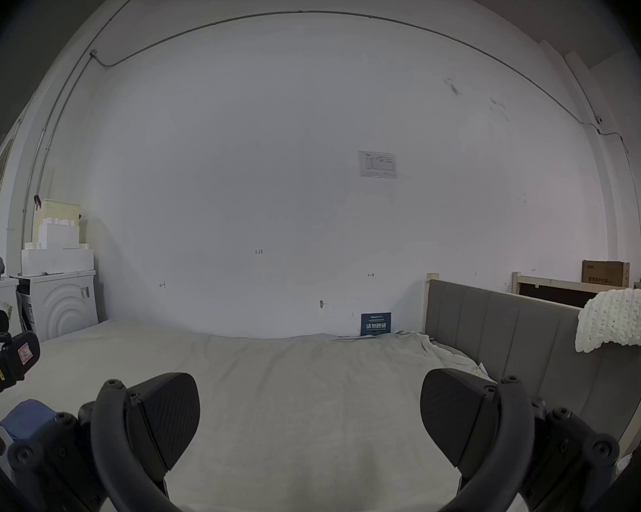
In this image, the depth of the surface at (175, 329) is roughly 44.0 inches.
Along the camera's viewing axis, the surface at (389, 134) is 48.3 inches out.
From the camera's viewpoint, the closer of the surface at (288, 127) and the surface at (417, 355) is the surface at (417, 355).
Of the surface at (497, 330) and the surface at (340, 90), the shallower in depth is the surface at (497, 330).
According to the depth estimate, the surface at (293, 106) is 46.9 inches from the camera.
